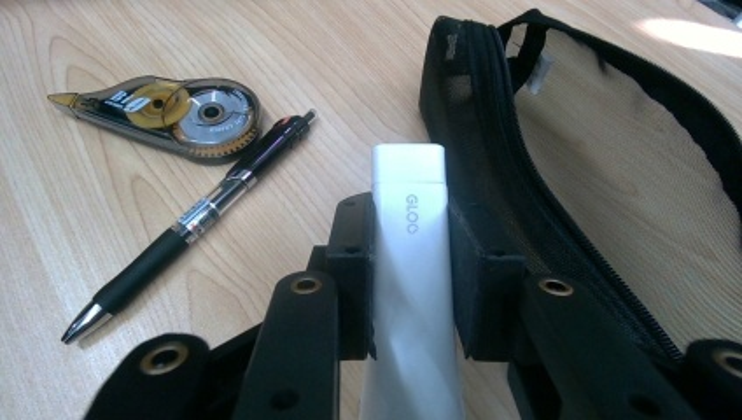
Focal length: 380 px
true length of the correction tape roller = 10 cm
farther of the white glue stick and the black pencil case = The black pencil case
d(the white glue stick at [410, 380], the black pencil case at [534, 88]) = 19 cm
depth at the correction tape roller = 19 cm
